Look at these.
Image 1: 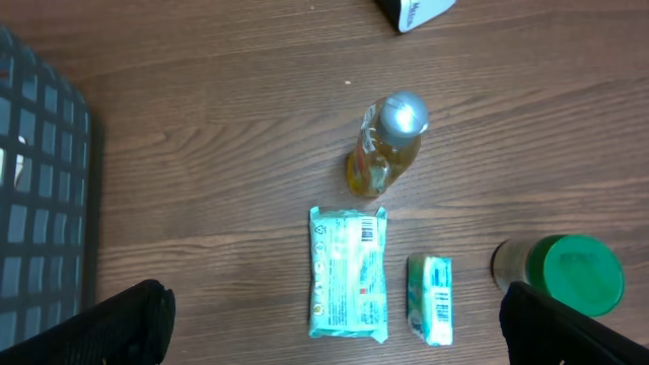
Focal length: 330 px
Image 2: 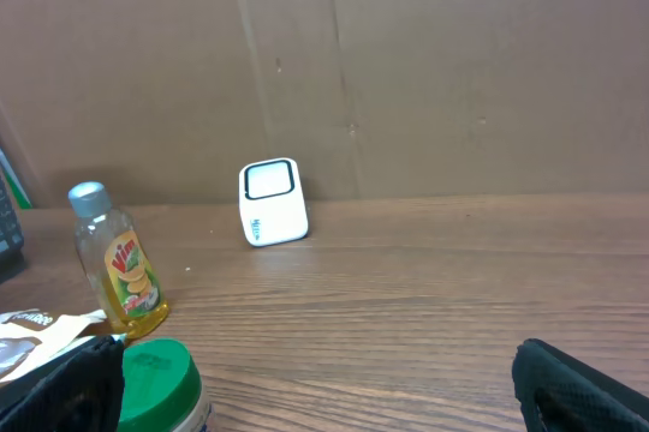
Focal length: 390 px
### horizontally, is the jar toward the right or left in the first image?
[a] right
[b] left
[a]

